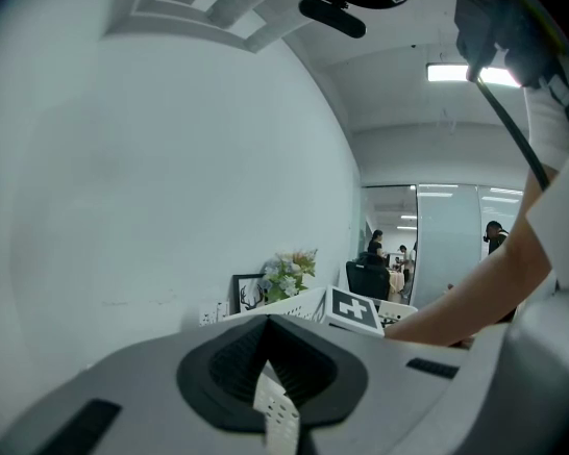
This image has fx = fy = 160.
The estimated depth of the spot at pixel <361, 178> from the camera is 2.56 m.
The z-distance from the camera to the spot at pixel <329, 118> is 1.44 m.
Comparing the spot at pixel <362, 212> and the spot at pixel <348, 142>, the smaller distance from the camera belongs to the spot at pixel <348, 142>.
The z-distance from the camera to the spot at pixel <305, 136> is 0.98 m.
In camera coordinates, the spot at pixel <318, 156> has a depth of 1.12 m.
The estimated depth of the spot at pixel <223, 229> from the camera is 0.50 m.
Between the spot at pixel <318, 156> and the spot at pixel <305, 136>, the distance is 0.20 m.
